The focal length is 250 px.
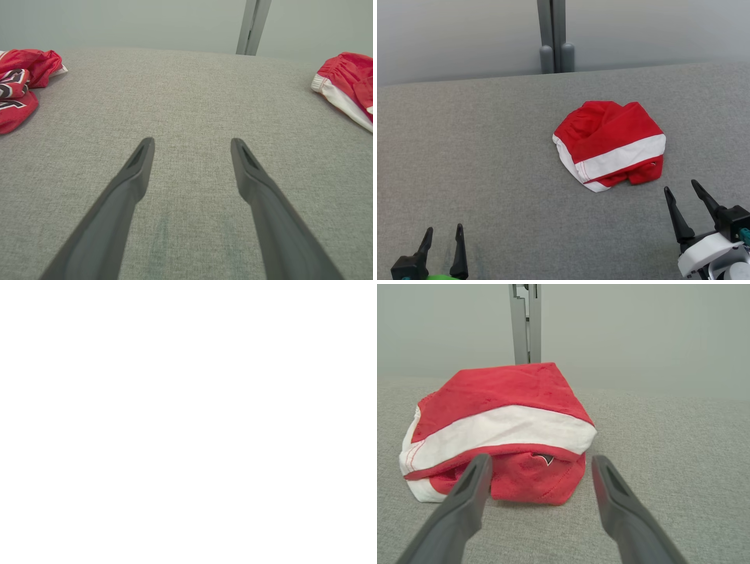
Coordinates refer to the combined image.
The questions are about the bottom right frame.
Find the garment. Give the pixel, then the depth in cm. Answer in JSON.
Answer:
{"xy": [502, 426], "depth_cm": 20.0}

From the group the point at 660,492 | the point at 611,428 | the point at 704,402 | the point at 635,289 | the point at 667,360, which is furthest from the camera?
the point at 667,360

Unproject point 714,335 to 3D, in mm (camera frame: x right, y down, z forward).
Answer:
(350, -206, 644)

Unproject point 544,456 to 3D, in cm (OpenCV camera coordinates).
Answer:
(-1.5, 2.6, 19.9)

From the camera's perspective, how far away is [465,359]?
0.736m

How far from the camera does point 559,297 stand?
2.080 feet

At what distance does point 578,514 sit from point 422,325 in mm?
732

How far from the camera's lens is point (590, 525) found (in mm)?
199

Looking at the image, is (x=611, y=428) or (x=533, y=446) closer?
(x=533, y=446)

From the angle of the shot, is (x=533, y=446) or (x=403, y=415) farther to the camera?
(x=403, y=415)

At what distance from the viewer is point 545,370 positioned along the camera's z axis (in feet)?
0.838

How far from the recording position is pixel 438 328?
0.696 m

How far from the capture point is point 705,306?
617 mm

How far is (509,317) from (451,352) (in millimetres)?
210

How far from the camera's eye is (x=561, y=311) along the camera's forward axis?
647mm

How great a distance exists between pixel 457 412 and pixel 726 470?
263 mm

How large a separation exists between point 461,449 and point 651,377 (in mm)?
619

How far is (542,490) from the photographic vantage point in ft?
0.646
